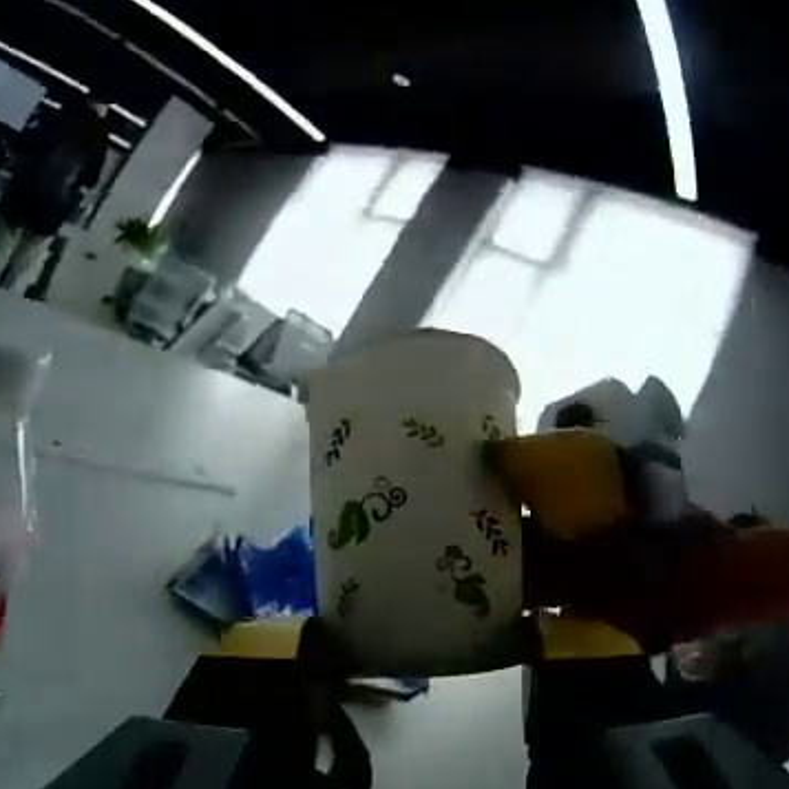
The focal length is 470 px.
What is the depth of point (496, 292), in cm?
277.6
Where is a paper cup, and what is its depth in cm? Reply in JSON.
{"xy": [418, 527], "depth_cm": 10.4}
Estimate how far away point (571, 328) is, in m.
2.501
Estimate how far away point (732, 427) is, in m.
1.964
